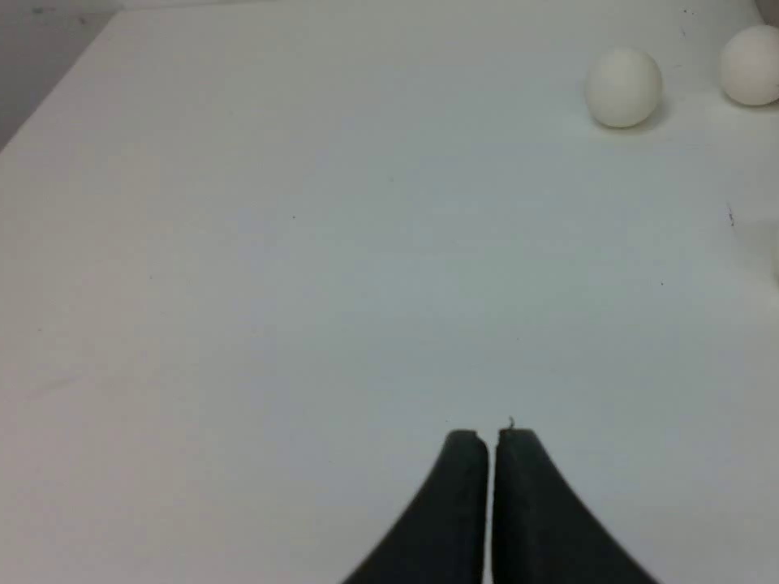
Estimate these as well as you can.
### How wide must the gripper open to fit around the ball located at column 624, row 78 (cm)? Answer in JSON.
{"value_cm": 3.9}

